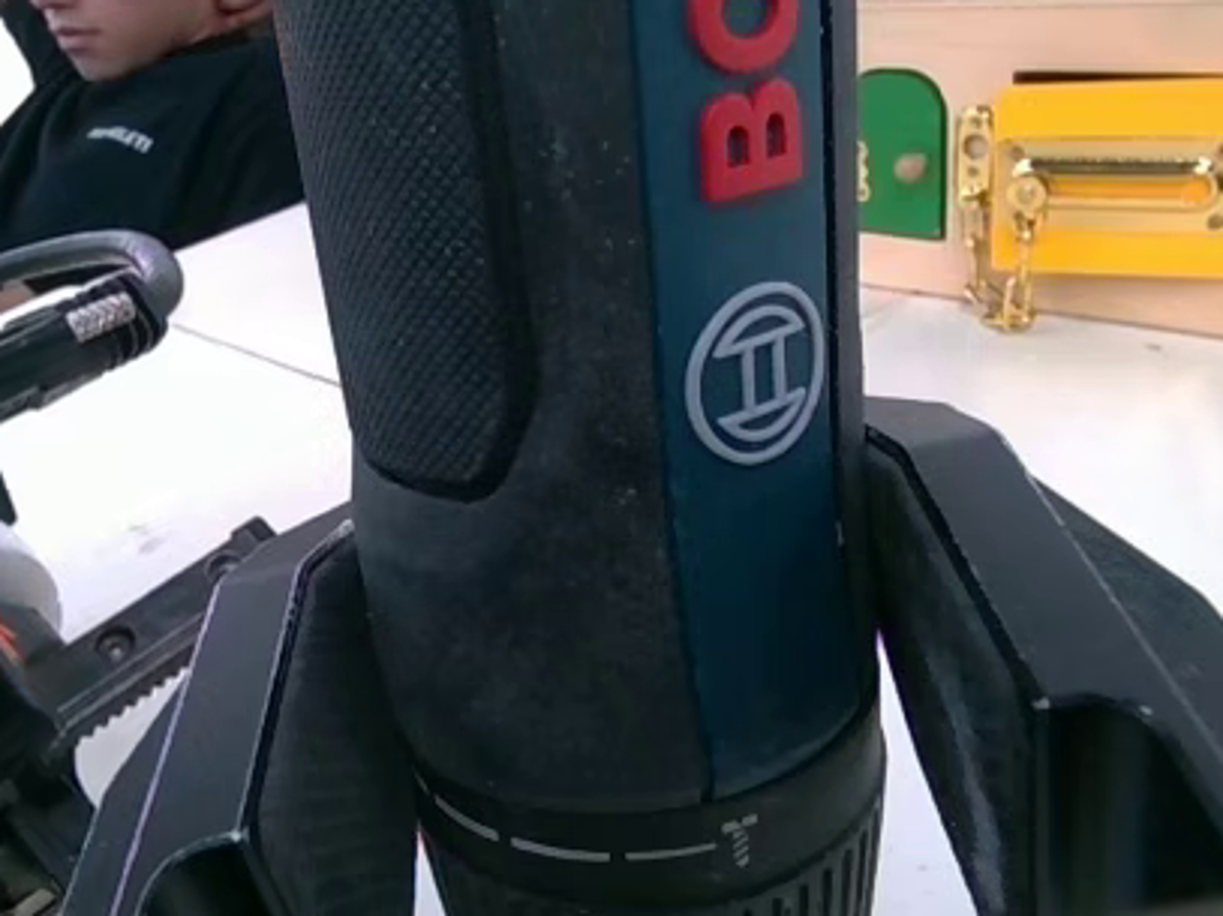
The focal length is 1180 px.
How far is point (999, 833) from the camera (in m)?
0.064
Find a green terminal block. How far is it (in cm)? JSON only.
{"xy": [899, 103], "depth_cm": 43.4}
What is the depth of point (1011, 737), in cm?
6.1
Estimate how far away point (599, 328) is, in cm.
6.4
